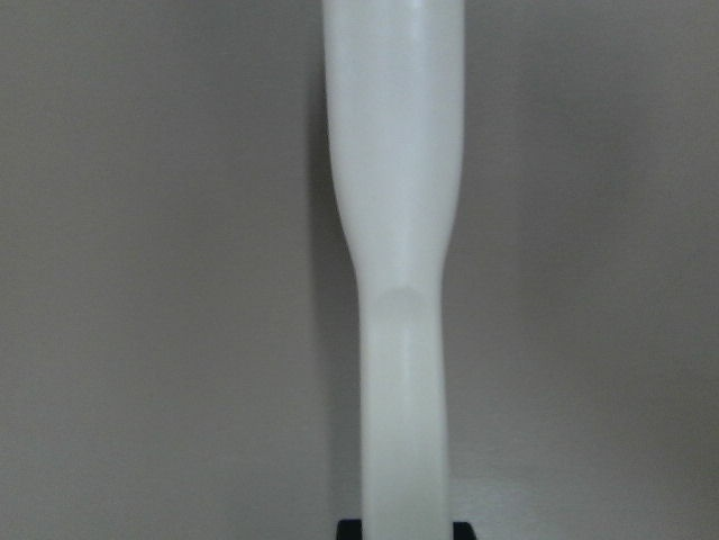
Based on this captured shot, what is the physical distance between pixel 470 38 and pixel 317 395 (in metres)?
0.20

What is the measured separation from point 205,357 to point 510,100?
8.05 inches

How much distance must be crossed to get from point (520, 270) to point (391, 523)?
16.2 centimetres

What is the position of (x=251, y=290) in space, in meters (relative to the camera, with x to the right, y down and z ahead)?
(-0.058, 0.012, 0.273)

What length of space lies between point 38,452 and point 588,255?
31.7 cm

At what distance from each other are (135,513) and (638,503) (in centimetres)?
27.4

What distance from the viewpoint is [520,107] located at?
25.1cm

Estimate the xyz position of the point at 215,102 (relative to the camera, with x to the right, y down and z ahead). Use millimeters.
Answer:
(-74, -83, 262)

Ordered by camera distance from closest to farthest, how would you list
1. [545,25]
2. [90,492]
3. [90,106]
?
1. [545,25]
2. [90,106]
3. [90,492]

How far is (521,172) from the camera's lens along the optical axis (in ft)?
0.84

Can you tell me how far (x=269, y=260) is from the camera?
270 mm

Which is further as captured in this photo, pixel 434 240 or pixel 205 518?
pixel 205 518

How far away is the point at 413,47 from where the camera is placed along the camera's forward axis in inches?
5.34

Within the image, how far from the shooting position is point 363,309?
5.51 inches

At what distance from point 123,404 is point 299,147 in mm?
170

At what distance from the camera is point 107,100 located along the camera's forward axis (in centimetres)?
26.7

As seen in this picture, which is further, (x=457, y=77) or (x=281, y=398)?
(x=281, y=398)

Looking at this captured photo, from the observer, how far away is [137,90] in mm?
265

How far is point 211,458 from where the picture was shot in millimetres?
285

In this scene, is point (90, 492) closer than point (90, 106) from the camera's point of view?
No

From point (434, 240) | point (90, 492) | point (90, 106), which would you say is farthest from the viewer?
point (90, 492)

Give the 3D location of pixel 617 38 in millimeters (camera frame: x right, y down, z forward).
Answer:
(120, -108, 243)

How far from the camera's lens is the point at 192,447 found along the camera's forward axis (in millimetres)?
286
